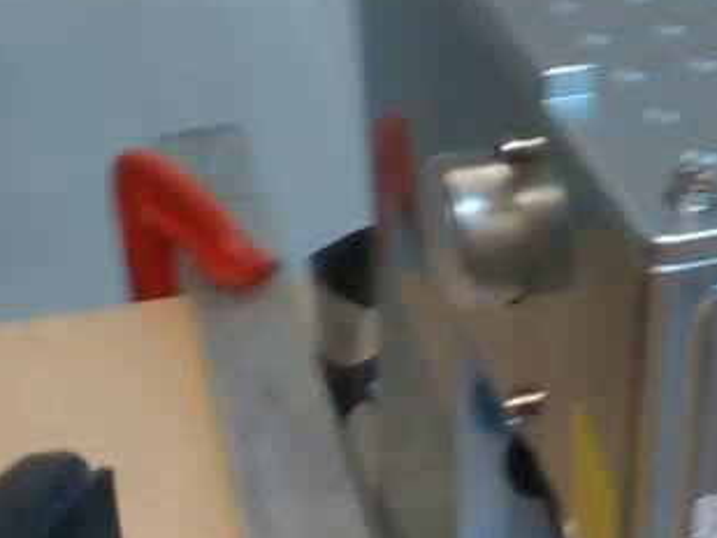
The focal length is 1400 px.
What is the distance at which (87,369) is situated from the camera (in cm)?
72.1

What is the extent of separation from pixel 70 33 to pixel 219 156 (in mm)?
452

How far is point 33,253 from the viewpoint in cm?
129.9

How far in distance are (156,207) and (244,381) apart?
131 mm

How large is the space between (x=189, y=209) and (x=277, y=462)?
0.165m

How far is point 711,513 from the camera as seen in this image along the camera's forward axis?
0.278 m

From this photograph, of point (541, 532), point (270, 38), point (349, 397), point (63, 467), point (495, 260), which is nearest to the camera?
point (63, 467)

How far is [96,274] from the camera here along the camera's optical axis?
132.5cm

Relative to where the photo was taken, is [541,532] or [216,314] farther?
[216,314]

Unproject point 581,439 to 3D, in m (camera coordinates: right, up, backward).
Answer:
(0.048, -0.037, -0.301)

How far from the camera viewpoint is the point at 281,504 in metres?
0.569

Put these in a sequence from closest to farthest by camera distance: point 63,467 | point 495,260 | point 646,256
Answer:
point 63,467 < point 646,256 < point 495,260

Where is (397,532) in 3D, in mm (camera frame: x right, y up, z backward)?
(15, -101, -546)

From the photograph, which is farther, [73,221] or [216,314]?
[73,221]

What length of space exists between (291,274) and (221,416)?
10.4 cm

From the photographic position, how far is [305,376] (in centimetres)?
63.2

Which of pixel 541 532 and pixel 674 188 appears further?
pixel 541 532

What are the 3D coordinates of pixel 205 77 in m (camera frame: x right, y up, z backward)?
(-0.133, 0.167, -1.241)

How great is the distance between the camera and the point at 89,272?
1.322 metres

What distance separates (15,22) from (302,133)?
0.870 ft

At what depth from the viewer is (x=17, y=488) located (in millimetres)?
108

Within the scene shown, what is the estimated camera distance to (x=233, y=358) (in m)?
0.647

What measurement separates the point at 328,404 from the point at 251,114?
27.06 inches
